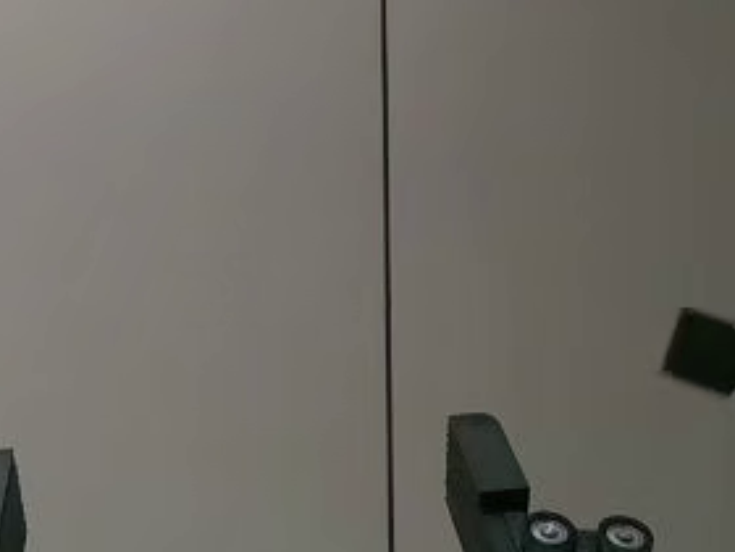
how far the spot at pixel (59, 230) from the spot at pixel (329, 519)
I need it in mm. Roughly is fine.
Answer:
218
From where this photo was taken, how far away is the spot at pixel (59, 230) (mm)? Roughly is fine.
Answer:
452
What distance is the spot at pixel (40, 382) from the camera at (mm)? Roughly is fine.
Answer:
448
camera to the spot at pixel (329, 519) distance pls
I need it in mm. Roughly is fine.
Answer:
567
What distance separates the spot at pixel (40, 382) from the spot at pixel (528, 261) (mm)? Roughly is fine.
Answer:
339
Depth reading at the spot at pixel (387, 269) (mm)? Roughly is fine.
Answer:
596
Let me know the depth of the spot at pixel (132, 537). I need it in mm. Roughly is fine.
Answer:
482
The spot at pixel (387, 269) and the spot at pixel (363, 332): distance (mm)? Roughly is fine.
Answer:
39
